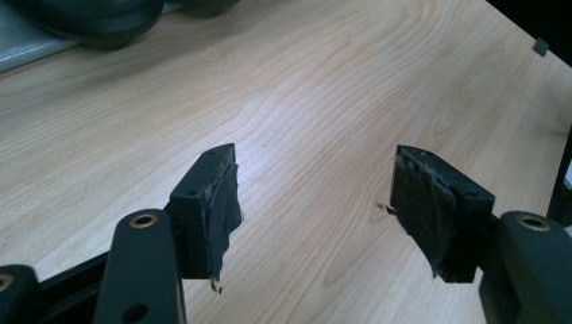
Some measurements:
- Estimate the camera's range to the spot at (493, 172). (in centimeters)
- 28.2 centimeters
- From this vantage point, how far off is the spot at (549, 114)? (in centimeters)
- 36.8 centimeters
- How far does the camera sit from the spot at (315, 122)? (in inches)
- 9.5 inches
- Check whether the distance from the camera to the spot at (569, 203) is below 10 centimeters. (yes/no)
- no
